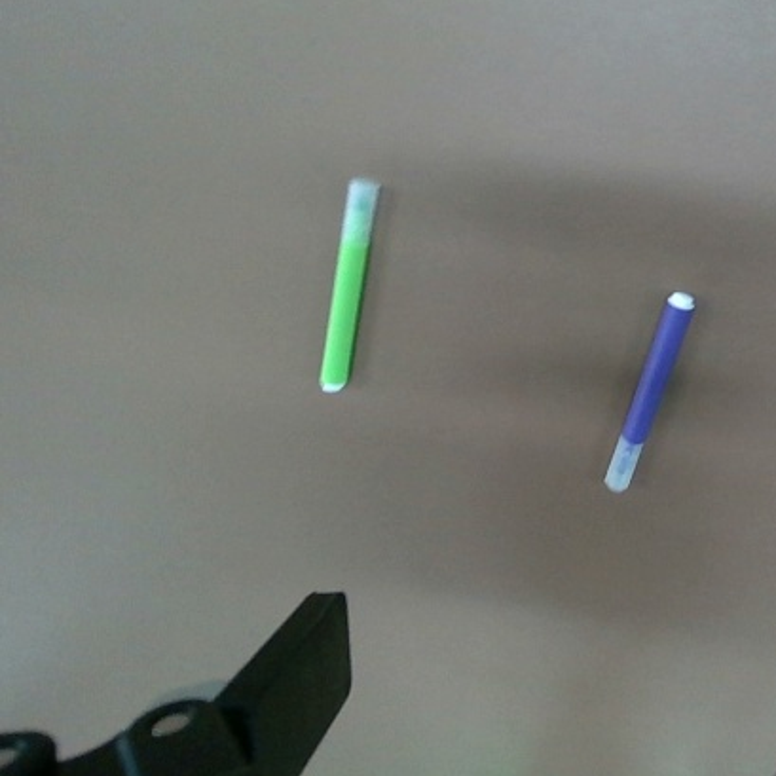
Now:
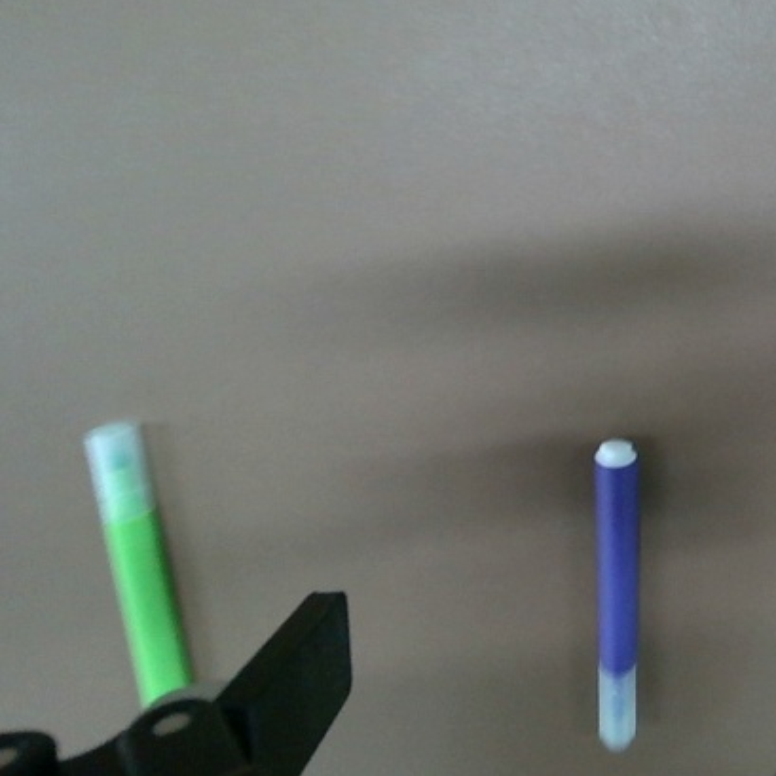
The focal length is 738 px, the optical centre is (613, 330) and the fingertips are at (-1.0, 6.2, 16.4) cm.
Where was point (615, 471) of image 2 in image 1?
[677, 313]
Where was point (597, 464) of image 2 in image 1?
[667, 304]
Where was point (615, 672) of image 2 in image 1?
[630, 442]
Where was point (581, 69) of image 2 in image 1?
[745, 52]
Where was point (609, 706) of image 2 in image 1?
[618, 463]
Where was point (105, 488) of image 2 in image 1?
[348, 219]
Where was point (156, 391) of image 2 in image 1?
[396, 169]
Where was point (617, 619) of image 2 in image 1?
[644, 407]
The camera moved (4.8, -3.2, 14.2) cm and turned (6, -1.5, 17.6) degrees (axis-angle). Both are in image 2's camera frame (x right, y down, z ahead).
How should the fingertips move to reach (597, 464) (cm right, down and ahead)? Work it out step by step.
Same point in image 1: (667, 304)
Lens distortion: small
Corrected for the turn = (667, 304) rotated by (-6, 1.5, -17.6) degrees = (688, 362)
Shift in y = 362 - 464 = -102 px
Pixels from centre = 362 - 330 = 32 px
Depth = (focal length * move down - pixels from centre * move ahead) / shift = (738 * (-3.2) - 32 * 14.2) / (-102) = (-2361.6 - 454.4) / (-102) = -2816 / (-102) = 27.6 cm
Right of the camera = (x - centre x) * depth / focal length = (597 - 613) * 27.6 / 738 = -0.6 cm
Down from the camera = (y - centre y) * depth / focal length = (464 - 330) * 27.6 / 738 = 5.0 cm
Offset = (right, down, depth) - fingertips = (-0.6, 5.0, 27.6) - (-1.0, 6.2, 16.4) = (0.4, -1.2, 11.2) cm
Between the fingers? no
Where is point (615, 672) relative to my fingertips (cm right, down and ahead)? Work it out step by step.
Same point in image 1: (630, 442)
Lens distortion: small
Corrected for the turn = (630, 442) rotated by (-6, 1.5, -17.6) degrees = (695, 508)
Shift in y = 508 - 672 = -164 px
Pixels from centre = 508 - 330 = 178 px
Depth = (focal length * move down - pixels from centre * move ahead) / shift = (738 * (-3.2) - 178 * 14.2) / (-164) = (-2361.6 - 2527.6) / (-164) = -4889.2 / (-164) = 29.8 cm
Right of the camera = (x - centre x) * depth / focal length = (615 - 613) * 29.8 / 738 = 0.1 cm
Down from the camera = (y - centre y) * depth / focal length = (672 - 330) * 29.8 / 738 = 13.8 cm
Offset = (right, down, depth) - fingertips = (0.1, 13.8, 29.8) - (-1.0, 6.2, 16.4) = (1.1, 7.6, 13.4) cm
Between the fingers? no
